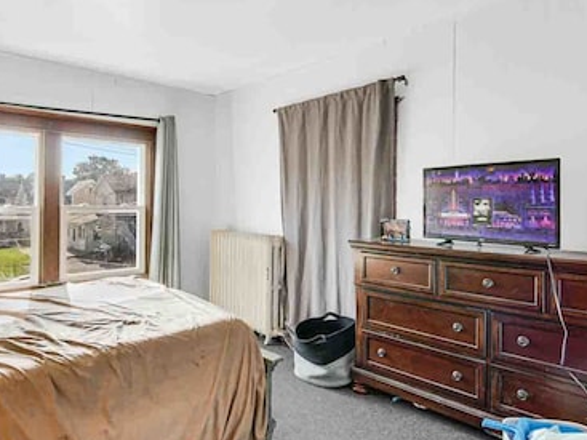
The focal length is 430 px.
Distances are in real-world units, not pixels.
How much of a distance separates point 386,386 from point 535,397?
0.82m

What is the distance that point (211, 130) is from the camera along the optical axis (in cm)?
454

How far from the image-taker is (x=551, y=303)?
2.22 m

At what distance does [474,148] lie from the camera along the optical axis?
288 cm

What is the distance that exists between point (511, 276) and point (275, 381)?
1695 mm

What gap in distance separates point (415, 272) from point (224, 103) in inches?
111

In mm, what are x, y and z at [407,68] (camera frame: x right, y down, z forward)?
(781, -1083, 3150)

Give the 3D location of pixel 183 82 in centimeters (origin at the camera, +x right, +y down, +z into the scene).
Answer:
(-110, -135, 405)

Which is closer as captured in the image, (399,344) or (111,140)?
(399,344)

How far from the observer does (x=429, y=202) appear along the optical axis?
290 centimetres

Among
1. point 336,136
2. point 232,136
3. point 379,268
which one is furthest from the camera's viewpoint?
point 232,136

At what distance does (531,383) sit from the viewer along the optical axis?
2.29m

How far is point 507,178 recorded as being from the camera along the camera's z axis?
8.41 ft

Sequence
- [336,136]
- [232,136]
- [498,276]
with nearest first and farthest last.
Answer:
[498,276]
[336,136]
[232,136]

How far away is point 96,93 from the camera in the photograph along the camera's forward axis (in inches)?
142

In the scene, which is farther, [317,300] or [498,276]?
[317,300]

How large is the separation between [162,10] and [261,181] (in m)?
1.99

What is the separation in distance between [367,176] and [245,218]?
154 cm

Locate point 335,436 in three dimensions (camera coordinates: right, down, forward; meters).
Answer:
(0.21, 1.19, 2.43)

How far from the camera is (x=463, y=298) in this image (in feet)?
8.17

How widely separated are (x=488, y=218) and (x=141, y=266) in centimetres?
306

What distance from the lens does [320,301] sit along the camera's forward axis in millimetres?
3629
